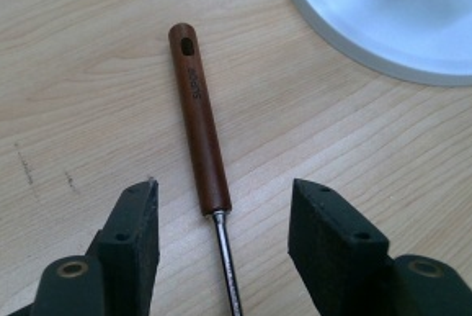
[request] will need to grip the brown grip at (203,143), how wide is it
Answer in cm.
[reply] About 1.5 cm across.
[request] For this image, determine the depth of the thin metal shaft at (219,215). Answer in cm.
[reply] Estimated at 19.0 cm.
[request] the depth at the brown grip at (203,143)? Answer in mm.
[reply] Maybe 201 mm.
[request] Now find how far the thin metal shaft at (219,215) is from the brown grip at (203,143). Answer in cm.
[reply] Estimated: 4.2 cm.
